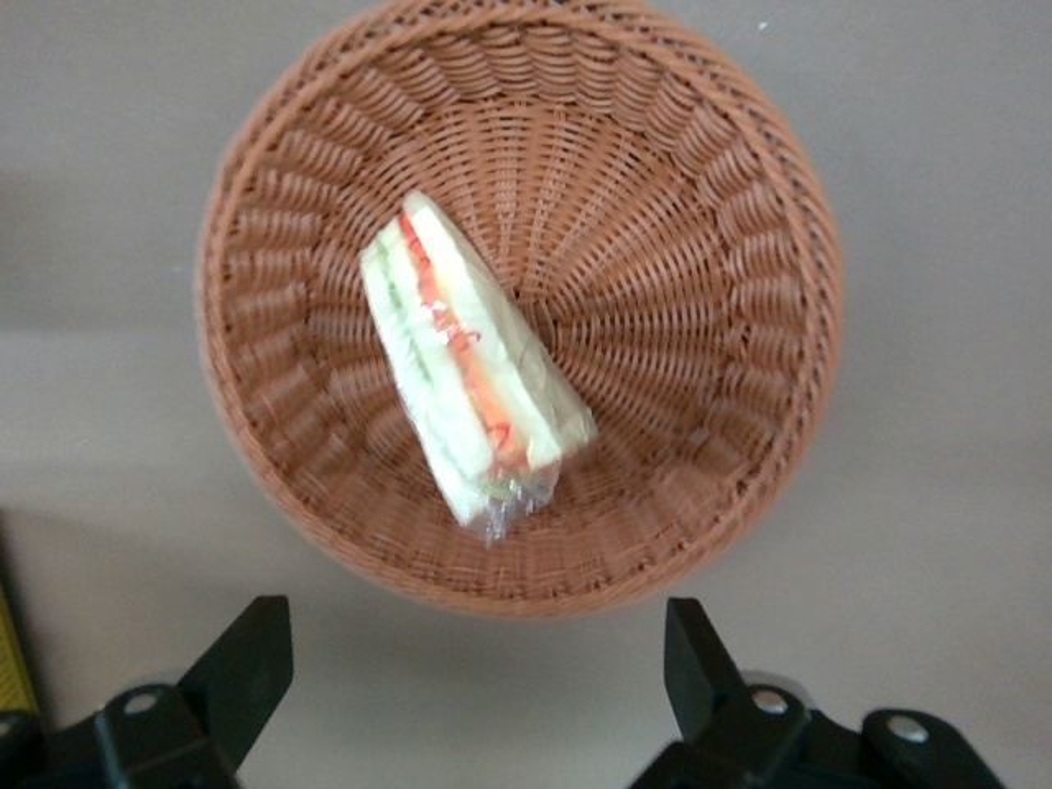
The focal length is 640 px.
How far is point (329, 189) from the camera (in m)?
0.310
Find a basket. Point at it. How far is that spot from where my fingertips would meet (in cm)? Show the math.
Where the fingertips would meet: at (483, 607), depth ≈ 16.3 cm
Basket: at (724, 247), depth ≈ 31.4 cm
Forward = object depth − fingertip depth = 31.4 − 16.3 = 15.1 cm
Right of the fingertips ≈ 10.8 cm
Down from the fingertips ≈ -12.9 cm
Total distance = √(forward² + right² + down²) = √(15.1² + 10.8² + (-12.9)²) = 22.6 cm
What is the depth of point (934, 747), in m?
0.091
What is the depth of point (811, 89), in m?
0.300
